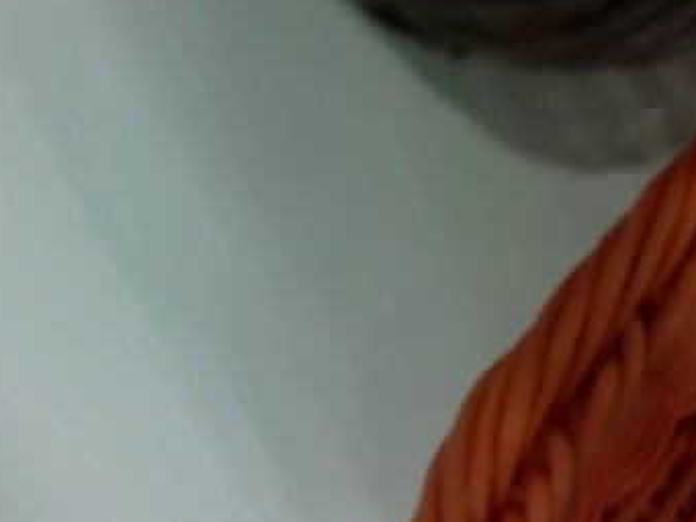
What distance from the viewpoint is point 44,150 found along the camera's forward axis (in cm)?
23.5

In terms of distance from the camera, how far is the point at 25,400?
22.9 cm

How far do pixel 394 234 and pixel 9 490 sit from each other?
0.085 meters

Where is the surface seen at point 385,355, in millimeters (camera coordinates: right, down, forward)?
(7, 18, 238)

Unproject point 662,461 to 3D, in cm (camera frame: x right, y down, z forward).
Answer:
(5.8, 3.7, 23.1)

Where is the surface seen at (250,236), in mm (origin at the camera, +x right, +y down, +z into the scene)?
(-19, -5, 238)

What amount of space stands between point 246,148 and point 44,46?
1.71 inches

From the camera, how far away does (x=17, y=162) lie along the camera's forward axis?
0.234 meters

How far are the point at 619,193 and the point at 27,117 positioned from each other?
0.117 meters

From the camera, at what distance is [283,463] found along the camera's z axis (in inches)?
9.16

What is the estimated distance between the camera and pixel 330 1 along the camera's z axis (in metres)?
0.245

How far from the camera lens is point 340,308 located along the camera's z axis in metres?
0.238

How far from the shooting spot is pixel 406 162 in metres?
0.243

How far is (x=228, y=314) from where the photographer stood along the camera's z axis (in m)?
0.235

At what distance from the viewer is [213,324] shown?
0.770ft

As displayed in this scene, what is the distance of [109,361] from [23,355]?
0.61 inches

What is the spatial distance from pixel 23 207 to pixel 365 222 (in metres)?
0.065

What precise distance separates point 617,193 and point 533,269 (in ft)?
0.077
